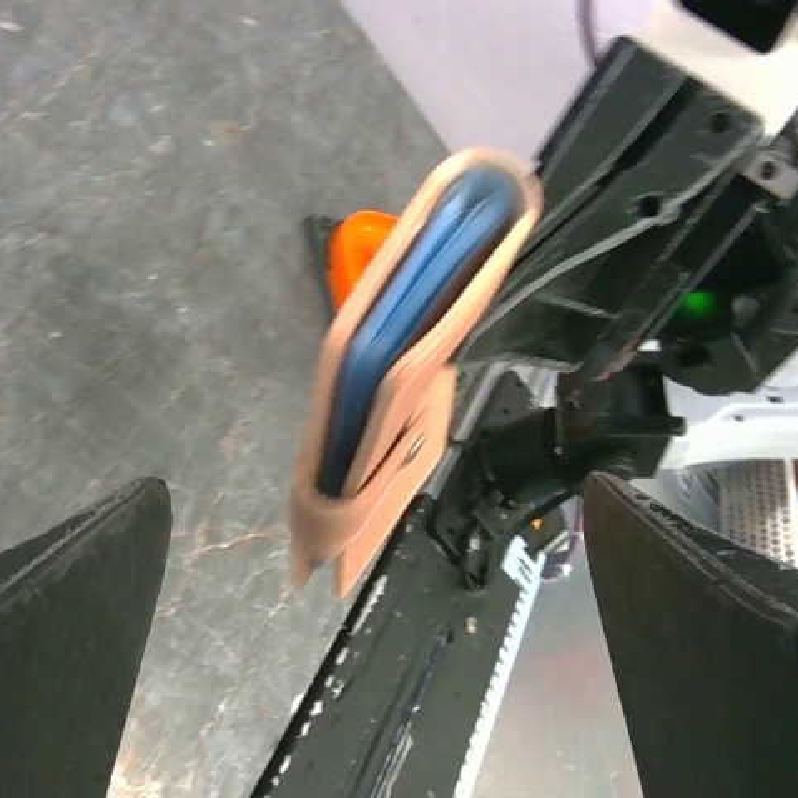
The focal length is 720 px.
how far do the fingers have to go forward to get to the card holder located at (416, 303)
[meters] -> 0.018 m forward.
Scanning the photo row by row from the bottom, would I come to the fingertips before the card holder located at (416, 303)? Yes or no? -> Yes.
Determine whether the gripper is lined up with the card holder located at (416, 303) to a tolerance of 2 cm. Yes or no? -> no
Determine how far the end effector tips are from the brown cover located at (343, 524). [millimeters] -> I'd put it at 12 mm.
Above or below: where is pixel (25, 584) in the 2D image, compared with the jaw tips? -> Pixel (25, 584) appears below the jaw tips in the 2D image.
